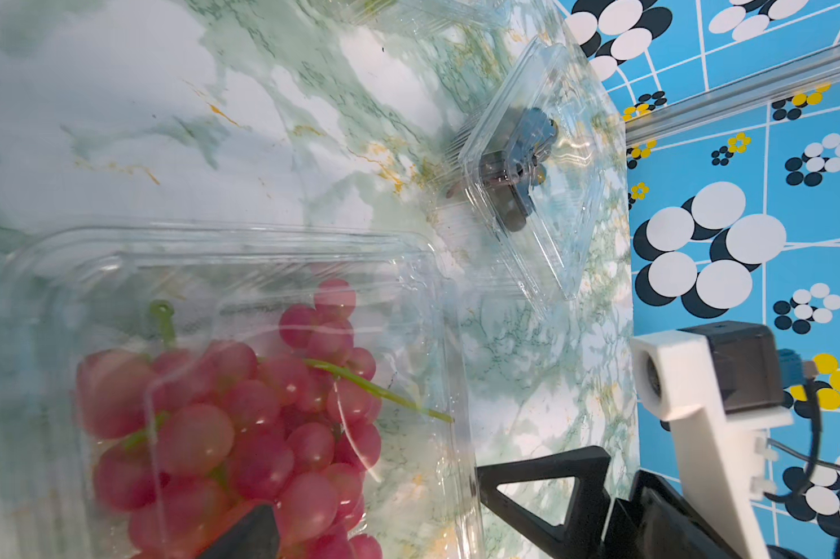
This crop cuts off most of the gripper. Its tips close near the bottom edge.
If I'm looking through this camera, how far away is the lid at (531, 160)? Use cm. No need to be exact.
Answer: 27
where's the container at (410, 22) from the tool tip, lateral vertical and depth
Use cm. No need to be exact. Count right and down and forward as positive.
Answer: -3, -14, 26
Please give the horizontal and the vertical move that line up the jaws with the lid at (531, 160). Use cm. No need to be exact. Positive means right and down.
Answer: 6, -6
